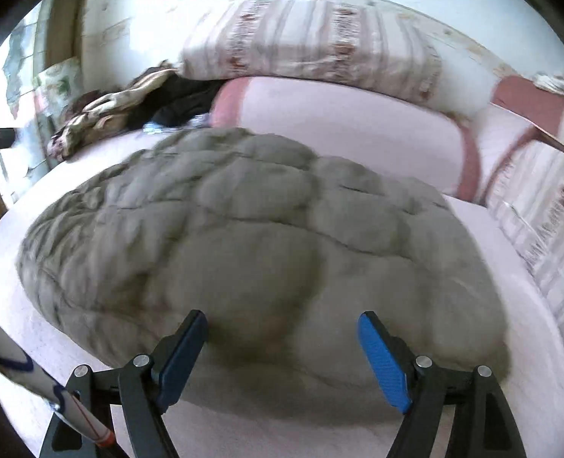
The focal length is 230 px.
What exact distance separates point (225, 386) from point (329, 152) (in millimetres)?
553

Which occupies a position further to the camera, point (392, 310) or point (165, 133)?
point (165, 133)

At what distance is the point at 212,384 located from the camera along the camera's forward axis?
0.11 meters

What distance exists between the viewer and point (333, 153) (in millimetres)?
557

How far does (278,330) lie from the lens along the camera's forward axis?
4.75 inches

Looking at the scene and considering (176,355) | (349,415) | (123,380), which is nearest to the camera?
(123,380)

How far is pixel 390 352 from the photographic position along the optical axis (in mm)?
74

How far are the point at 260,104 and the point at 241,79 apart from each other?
124 mm

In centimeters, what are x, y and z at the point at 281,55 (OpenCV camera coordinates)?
(-0.4, -47.0, 50.1)

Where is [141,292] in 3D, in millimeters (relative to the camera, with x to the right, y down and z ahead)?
(-92, 39, 128)

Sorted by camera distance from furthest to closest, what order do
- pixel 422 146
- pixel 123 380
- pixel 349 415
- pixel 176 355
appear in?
pixel 422 146
pixel 349 415
pixel 176 355
pixel 123 380

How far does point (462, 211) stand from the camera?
0.46 m

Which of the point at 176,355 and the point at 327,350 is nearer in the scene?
the point at 176,355

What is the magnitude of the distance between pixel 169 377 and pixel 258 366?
0.217 feet

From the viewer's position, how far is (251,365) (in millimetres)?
116

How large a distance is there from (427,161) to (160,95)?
33.83 inches

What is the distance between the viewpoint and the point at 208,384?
0.355 ft

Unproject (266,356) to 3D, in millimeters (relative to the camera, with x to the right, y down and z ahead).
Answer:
(-9, 72, 117)

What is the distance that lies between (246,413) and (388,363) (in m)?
0.09

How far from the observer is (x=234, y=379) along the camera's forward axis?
111mm

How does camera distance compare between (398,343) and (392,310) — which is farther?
(392,310)

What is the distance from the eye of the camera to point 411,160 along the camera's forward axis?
52.5cm

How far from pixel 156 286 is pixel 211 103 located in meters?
0.67
